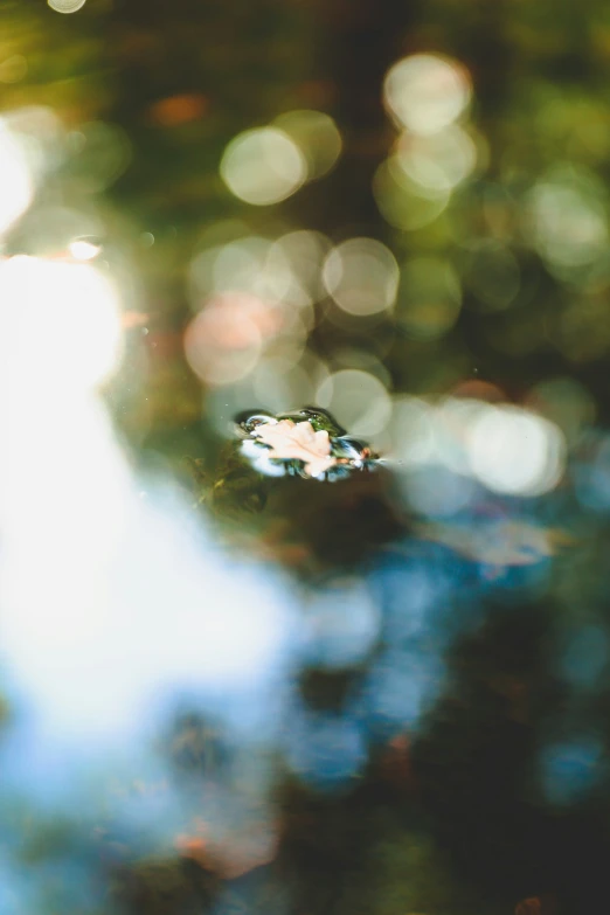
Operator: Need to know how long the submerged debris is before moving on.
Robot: 3.5 inches
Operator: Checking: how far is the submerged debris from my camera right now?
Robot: 22.6 inches
